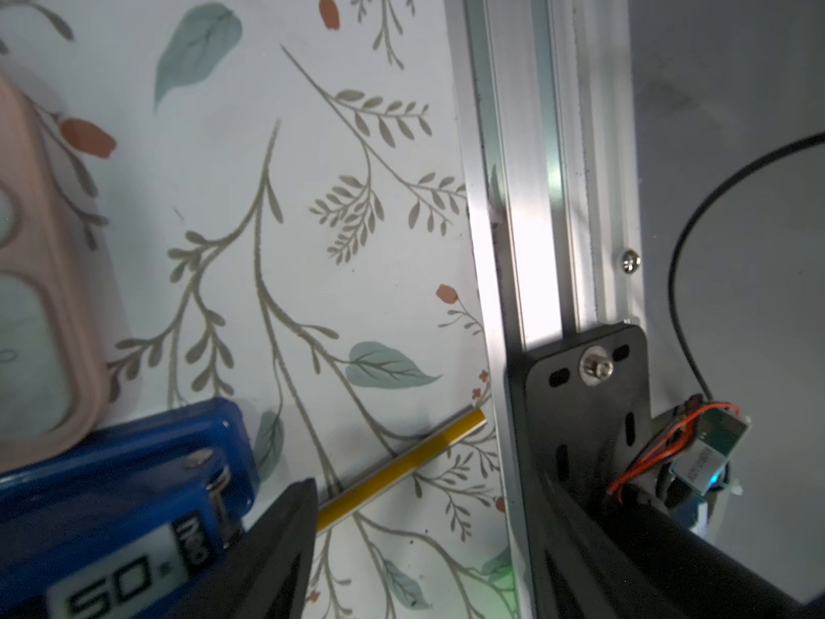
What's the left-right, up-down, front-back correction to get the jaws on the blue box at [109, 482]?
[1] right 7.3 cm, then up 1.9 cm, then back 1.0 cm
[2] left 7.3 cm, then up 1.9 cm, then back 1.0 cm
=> [2] left 7.3 cm, then up 1.9 cm, then back 1.0 cm
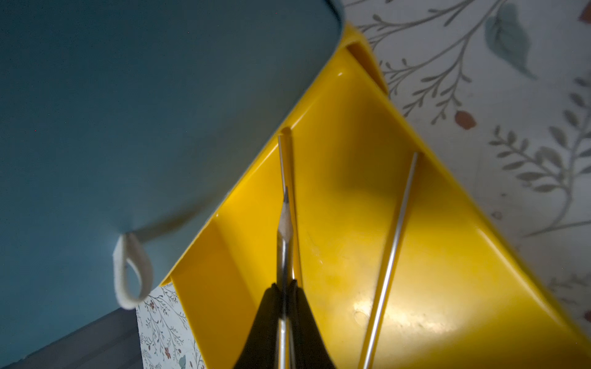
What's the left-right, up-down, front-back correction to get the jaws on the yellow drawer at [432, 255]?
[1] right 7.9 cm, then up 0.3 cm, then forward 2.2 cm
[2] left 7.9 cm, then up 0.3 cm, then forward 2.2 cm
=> [1] right 7.9 cm, then up 0.3 cm, then forward 2.2 cm
